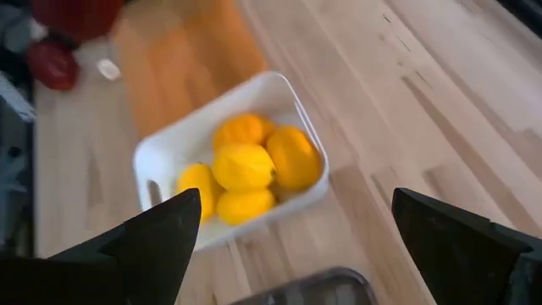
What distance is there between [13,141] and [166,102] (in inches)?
13.18

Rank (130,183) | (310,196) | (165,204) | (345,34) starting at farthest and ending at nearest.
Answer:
(130,183)
(345,34)
(310,196)
(165,204)

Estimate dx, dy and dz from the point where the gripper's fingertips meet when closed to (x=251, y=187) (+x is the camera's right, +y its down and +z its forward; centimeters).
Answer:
(-3.6, 1.6, 16.8)

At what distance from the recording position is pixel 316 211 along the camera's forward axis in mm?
315

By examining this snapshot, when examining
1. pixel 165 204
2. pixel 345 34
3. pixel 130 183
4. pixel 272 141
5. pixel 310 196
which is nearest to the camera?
pixel 165 204

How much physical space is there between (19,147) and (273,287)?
0.55 metres

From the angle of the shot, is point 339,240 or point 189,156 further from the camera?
point 189,156

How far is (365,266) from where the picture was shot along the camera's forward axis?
0.28 metres

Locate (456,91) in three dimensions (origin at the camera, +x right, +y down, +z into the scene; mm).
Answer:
(202, -70, 310)

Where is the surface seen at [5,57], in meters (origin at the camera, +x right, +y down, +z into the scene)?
(-0.533, -0.188, 0.536)

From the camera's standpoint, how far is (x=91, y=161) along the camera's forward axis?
1.470ft

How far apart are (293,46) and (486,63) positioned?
0.24 m

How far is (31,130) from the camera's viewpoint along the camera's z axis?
1.713 feet

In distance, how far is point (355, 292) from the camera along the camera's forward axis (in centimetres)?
27.8

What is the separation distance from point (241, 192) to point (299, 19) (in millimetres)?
280

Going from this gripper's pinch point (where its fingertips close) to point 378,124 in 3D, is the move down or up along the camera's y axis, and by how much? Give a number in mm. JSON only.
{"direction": "up", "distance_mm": 53}

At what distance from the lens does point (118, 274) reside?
0.193ft

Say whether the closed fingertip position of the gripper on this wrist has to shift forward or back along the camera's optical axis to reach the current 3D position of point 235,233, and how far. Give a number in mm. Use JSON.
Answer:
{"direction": "forward", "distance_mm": 186}

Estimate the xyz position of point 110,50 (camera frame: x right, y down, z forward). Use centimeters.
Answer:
(-32.3, -19.9, 52.7)

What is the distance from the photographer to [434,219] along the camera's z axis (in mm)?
83

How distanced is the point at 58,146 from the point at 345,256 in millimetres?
516

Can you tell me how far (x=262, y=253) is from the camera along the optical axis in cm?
31.8

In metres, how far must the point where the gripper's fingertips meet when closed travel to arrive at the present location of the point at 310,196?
0.16

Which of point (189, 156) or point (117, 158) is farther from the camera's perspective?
point (117, 158)

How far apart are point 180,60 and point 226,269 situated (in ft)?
1.11

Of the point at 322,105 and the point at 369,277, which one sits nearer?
the point at 369,277

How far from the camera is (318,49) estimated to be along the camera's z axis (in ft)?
1.26
